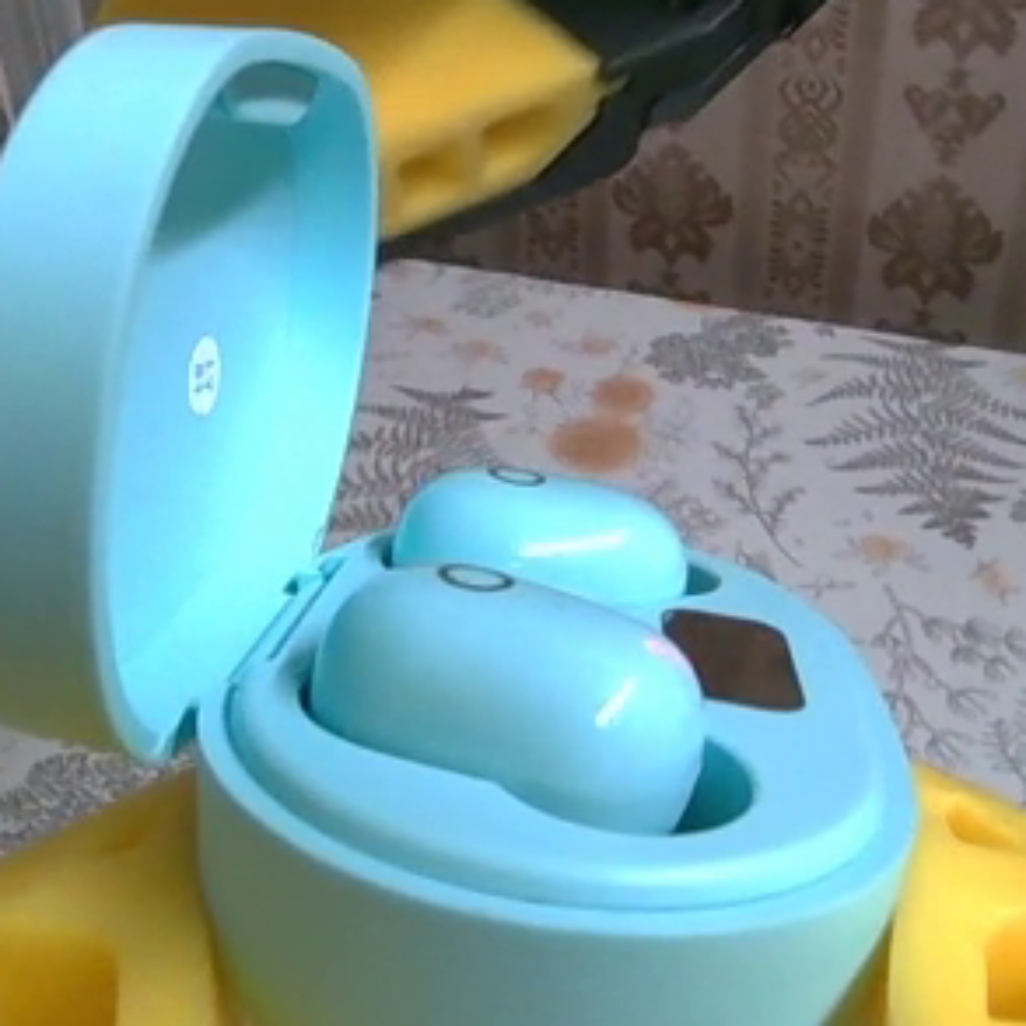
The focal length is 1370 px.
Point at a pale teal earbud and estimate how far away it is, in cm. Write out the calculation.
Pixel: (467, 670)
Opposite edges: (332, 621), (701, 755)
Size in the image = √((701 − 332)² + (755 − 621)²) = 393 px
Real size ≈ 2.0 cm
Depth = focal length × real size ÷ size in the image = 1370 × 2.0 ÷ 393 = 7.0 cm
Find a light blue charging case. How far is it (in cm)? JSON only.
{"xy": [516, 985], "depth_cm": 5.8}
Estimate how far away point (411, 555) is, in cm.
9.2
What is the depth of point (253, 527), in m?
0.096
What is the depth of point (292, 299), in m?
0.101
